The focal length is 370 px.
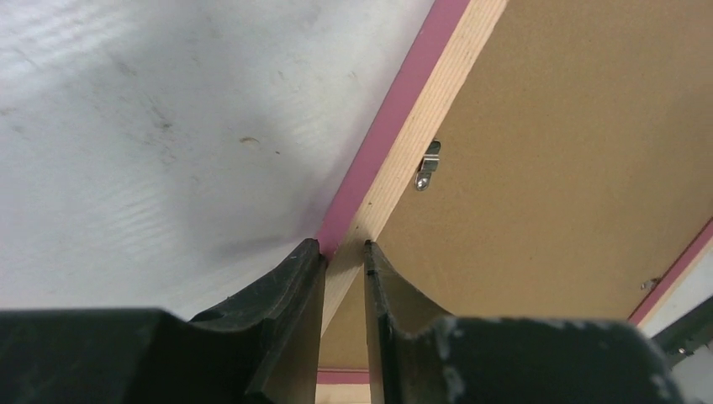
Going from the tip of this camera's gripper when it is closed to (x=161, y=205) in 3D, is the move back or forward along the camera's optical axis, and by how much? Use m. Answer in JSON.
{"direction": "back", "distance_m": 0.022}

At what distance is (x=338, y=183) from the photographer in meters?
0.152

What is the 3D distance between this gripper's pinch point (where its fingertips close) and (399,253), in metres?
0.043

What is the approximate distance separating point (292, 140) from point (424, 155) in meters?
0.056

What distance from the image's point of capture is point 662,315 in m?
0.386

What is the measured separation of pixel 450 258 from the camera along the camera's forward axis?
0.198m

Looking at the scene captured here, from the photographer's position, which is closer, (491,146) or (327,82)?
(327,82)

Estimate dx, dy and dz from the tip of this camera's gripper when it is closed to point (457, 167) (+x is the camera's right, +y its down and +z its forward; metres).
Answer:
(0.053, -0.035, 0.017)

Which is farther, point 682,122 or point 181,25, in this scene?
point 682,122

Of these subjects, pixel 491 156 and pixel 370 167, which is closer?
pixel 370 167

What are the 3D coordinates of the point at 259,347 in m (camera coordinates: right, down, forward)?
(-0.013, 0.018, 0.048)

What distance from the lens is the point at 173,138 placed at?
11.9 cm

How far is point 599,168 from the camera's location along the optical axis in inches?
8.17

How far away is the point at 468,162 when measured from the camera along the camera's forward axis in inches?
6.60

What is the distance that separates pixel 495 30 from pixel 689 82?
14.7cm

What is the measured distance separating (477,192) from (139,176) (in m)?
0.145

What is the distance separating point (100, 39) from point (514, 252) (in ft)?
0.708

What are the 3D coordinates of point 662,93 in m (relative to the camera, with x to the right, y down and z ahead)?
(0.169, -0.062, 0.198)

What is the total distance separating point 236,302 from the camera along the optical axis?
3.25 inches

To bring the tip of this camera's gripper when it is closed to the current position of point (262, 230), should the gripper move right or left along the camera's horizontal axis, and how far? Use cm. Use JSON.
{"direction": "left", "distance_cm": 3.2}

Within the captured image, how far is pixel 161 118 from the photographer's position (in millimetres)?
115

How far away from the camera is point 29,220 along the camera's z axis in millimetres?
113

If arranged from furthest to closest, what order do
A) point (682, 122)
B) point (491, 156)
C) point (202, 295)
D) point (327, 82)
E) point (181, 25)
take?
1. point (682, 122)
2. point (491, 156)
3. point (202, 295)
4. point (327, 82)
5. point (181, 25)

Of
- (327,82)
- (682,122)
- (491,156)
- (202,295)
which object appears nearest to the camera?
(327,82)

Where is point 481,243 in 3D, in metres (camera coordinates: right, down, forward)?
(0.070, 0.020, 0.200)

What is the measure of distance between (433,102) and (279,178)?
0.212 feet

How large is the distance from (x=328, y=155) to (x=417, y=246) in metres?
0.070
